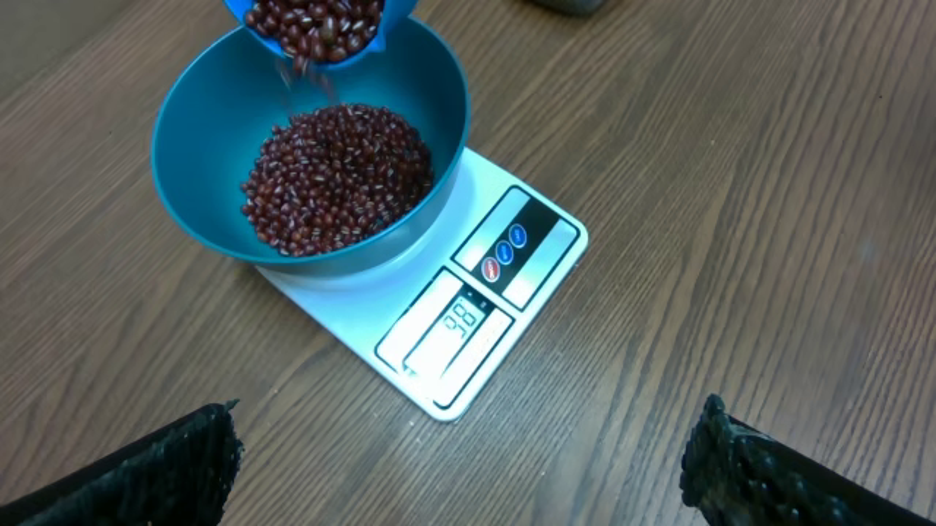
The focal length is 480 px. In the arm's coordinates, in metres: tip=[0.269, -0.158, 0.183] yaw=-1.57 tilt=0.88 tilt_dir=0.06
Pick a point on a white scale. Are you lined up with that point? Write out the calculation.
White scale: at (433, 313)
Going straight down, the gripper lands at: (491, 460)
Offset right in the image ≈ -0.033 m
Offset up in the image ≈ 0.082 m
Image right, in the arm's axes = (cos(yaw), sin(yaw)) = (cos(-1.57), sin(-1.57)) = (0.001, -1.000)
Image up, in the arm's axes = (-sin(yaw), cos(yaw)) = (1.000, 0.001)
Move = offset right · image right + offset up · image up = -0.033 · (0.001, -1.000) + 0.082 · (1.000, 0.001) = (0.082, 0.033) m
Goal = tip + move = (0.269, -0.158) + (0.082, 0.033) = (0.351, -0.125) m
Length of the move = √(0.082² + 0.033²) = 0.088 m
Lined up (within 0.02 m)? 0.088 ≥ 0.02, so no
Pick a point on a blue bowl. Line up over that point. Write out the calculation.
Blue bowl: at (228, 100)
Going straight down, the gripper lands at: (491, 460)
Offset right in the image ≈ -0.153 m
Offset up in the image ≈ 0.198 m
Image right, in the arm's axes = (cos(yaw), sin(yaw)) = (cos(-1.57), sin(-1.57)) = (0.001, -1.000)
Image up, in the arm's axes = (-sin(yaw), cos(yaw)) = (1.000, 0.001)
Move = offset right · image right + offset up · image up = -0.153 · (0.001, -1.000) + 0.198 · (1.000, 0.001) = (0.198, 0.153) m
Goal = tip + move = (0.269, -0.158) + (0.198, 0.153) = (0.467, -0.005) m
Length of the move = √(0.198² + 0.153²) = 0.250 m
Already lined up (within 0.02 m)? 0.250 ≥ 0.02, so no
